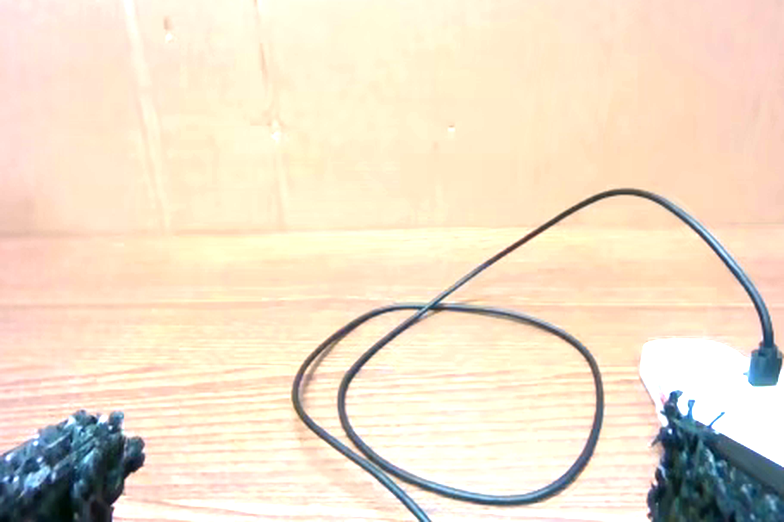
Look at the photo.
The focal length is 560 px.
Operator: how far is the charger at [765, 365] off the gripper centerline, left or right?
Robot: Right: 18.9cm
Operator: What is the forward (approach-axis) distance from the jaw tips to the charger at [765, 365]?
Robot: 16.1cm
